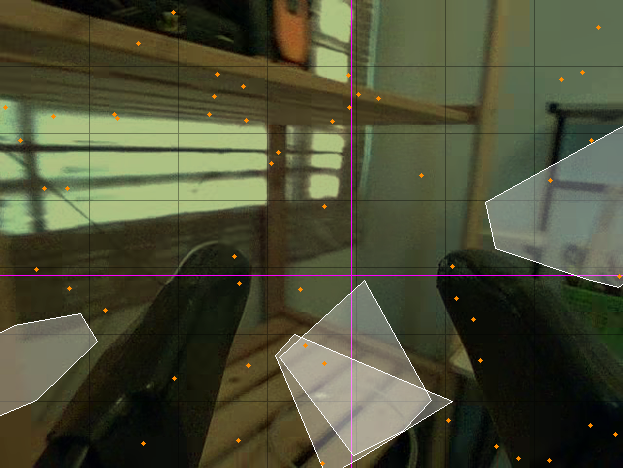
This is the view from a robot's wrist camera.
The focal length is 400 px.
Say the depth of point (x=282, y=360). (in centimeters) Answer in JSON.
{"value_cm": 87.4}
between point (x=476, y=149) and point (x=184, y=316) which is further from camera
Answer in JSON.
{"value": "point (x=476, y=149)"}
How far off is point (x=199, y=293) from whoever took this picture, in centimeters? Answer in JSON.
{"value_cm": 7.4}
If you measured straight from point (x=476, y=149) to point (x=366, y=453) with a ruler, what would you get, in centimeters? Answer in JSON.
{"value_cm": 56.6}
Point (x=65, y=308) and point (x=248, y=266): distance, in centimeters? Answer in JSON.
{"value_cm": 72.5}
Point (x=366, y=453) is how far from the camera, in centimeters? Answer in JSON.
{"value_cm": 61.2}
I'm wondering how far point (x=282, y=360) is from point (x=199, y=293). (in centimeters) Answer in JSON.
{"value_cm": 84.6}
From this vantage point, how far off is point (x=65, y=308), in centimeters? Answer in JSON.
{"value_cm": 68.4}
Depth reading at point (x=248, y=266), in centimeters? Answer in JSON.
{"value_cm": 10.3}
